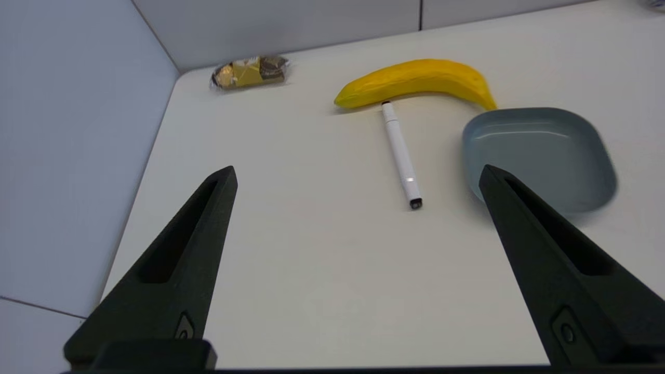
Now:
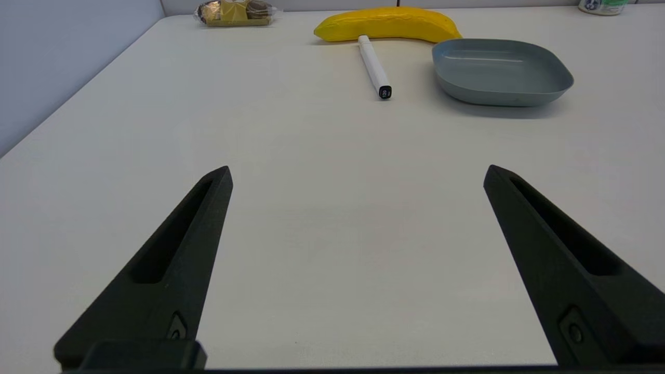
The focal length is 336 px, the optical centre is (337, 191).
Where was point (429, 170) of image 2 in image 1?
[464, 316]
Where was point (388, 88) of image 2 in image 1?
[419, 200]
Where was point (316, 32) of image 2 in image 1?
[336, 102]
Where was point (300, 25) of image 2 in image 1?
[319, 77]
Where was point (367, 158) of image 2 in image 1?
[404, 301]
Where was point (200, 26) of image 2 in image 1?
[216, 90]
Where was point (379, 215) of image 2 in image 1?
out of view
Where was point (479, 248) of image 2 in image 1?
out of view
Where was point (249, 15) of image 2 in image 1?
[264, 77]
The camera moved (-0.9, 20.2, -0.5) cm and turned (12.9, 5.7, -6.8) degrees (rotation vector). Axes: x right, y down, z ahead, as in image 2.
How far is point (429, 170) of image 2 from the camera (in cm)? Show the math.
Match in image 1: (464, 316)
Lens distortion: small
Corrected for the turn = (464, 316) rotated by (-12.9, -5.7, 6.8) degrees = (419, 420)
Parallax in y = 420 - 170 = 250 px
Pixels from centre = 420 - 191 = 229 px
Depth = (focal length · move down - pixels from centre · move ahead) / parallax = (336 · 20.2 - 229 · (-0.5)) / 250 = (6787.2 - (-114.5)) / 250 = 6901.7 / 250 = 27.6 cm
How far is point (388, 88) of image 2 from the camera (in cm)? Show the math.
Match in image 1: (419, 200)
Lens distortion: small
Corrected for the turn = (419, 200) rotated by (-12.9, -5.7, 6.8) degrees = (380, 284)
Parallax in y = 284 - 88 = 196 px
Pixels from centre = 284 - 191 = 93 px
Depth = (focal length · move down - pixels from centre · move ahead) / parallax = (336 · 20.2 - 93 · (-0.5)) / 196 = (6787.2 - (-46.5)) / 196 = 6833.7 / 196 = 34.9 cm
